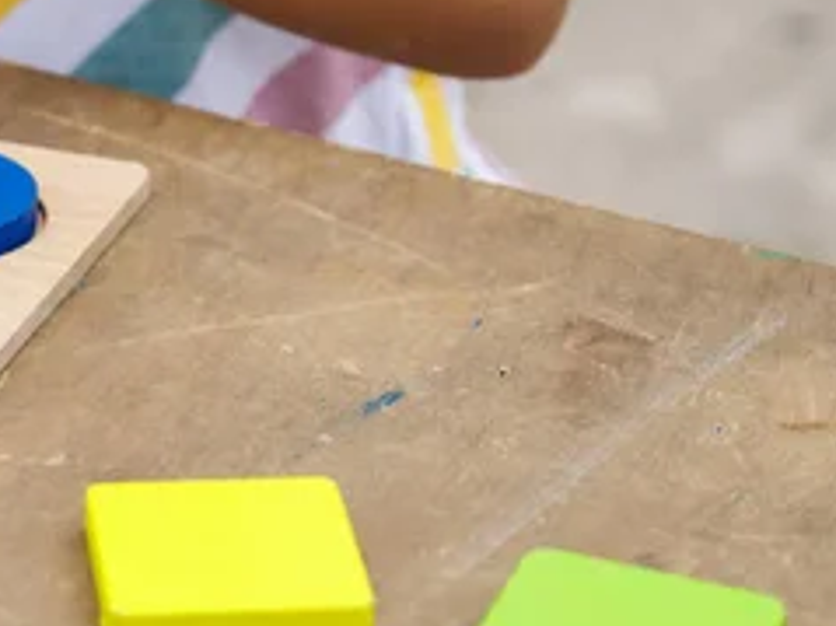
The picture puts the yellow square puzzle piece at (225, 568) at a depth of 0.924 m.
